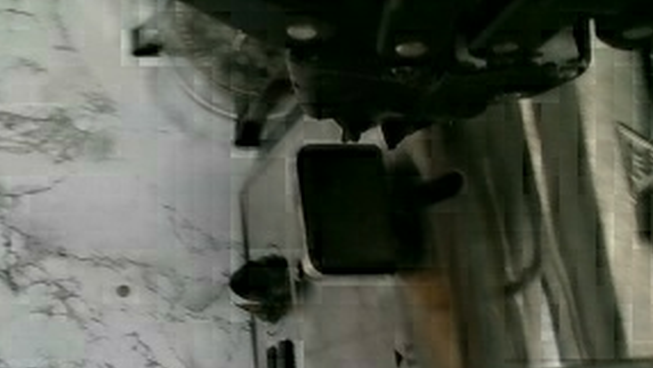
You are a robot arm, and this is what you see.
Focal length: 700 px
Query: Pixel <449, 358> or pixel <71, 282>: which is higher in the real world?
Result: pixel <449, 358>
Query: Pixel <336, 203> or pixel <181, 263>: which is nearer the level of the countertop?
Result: pixel <181, 263>
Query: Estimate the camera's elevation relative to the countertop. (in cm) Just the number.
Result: 32.0
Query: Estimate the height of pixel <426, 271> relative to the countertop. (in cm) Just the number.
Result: 15.5
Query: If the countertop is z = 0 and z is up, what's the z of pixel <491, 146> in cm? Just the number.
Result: 17.7
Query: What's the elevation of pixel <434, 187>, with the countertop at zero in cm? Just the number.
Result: 16.4
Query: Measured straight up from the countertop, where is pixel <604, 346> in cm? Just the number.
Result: 18.1
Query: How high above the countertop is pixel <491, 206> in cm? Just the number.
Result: 17.4
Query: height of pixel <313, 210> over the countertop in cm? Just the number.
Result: 15.8
